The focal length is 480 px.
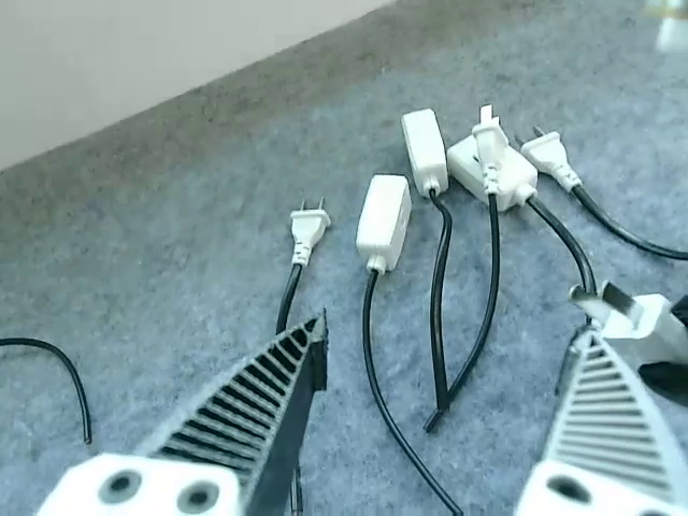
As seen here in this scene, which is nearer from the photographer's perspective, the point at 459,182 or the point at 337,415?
the point at 337,415

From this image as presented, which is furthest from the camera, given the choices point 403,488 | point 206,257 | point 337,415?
point 206,257

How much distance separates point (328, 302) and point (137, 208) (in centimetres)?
17.6

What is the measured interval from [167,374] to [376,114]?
22.3cm

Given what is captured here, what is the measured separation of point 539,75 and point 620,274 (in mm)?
165

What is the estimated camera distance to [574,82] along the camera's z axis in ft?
1.059

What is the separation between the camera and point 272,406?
97 mm

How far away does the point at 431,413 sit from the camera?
0.219 metres

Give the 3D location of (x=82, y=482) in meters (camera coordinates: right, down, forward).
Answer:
(-0.040, 0.034, 0.074)

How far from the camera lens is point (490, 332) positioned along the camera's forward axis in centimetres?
23.4

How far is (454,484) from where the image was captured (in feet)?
0.659

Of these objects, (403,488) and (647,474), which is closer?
(647,474)

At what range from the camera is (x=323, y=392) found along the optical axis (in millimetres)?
237

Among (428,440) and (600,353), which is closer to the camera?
(600,353)

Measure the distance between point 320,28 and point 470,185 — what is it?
23.9cm

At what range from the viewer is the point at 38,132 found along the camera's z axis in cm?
41.5

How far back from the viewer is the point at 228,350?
0.865 ft

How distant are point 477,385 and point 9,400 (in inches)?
10.30

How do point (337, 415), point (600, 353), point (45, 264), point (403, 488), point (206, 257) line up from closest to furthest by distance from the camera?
point (600, 353) → point (403, 488) → point (337, 415) → point (206, 257) → point (45, 264)

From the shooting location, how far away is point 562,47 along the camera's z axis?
1.135 feet

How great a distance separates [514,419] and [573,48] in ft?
0.881

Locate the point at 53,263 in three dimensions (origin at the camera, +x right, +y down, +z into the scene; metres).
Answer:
(-0.202, 0.004, 0.339)

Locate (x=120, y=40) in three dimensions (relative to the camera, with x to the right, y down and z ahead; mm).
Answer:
(-178, -173, 387)
